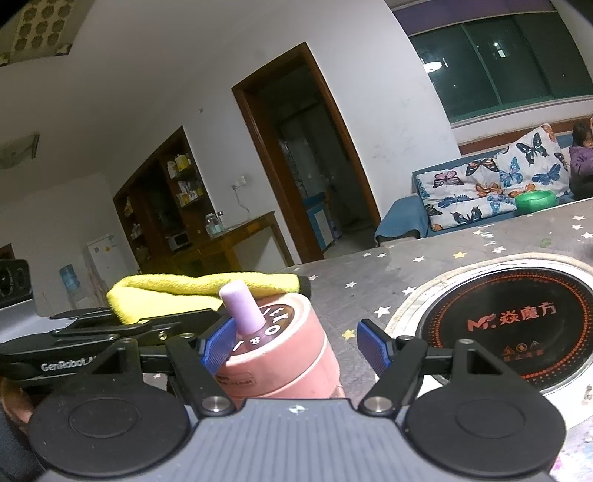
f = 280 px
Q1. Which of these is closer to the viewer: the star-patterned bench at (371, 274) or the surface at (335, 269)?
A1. star-patterned bench at (371, 274)

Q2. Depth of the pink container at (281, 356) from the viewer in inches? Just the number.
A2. 5.0

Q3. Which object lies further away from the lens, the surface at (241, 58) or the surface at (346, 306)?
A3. surface at (241, 58)

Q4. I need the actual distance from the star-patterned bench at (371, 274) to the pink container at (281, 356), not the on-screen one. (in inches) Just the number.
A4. 17.0

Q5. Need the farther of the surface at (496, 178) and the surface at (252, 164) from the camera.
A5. surface at (252, 164)

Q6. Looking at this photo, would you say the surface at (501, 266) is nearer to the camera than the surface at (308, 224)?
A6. yes

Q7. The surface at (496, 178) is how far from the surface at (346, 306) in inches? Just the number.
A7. 66.2

